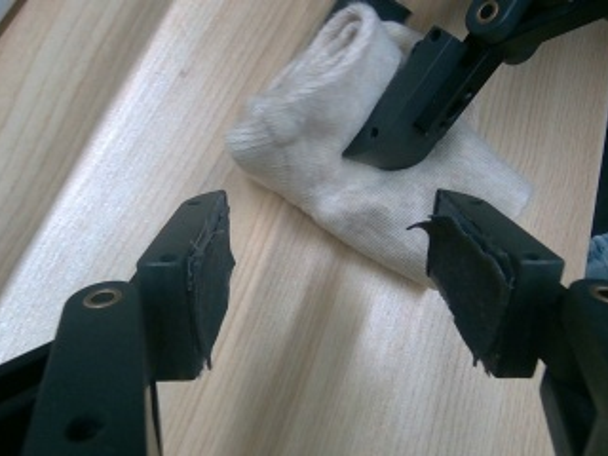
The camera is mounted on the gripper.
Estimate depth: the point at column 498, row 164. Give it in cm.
around 14.1 cm

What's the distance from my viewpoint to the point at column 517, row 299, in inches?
around 2.7 in

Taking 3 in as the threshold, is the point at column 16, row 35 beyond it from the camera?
yes

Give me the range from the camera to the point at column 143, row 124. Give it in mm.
around 139 mm

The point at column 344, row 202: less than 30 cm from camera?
yes

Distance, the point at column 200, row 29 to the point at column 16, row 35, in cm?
around 6.2 cm

